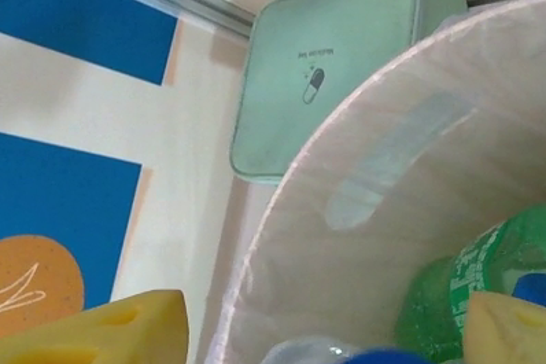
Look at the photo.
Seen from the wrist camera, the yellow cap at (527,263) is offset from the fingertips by 7 cm to the right.
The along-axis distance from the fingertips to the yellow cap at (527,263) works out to 7 cm.
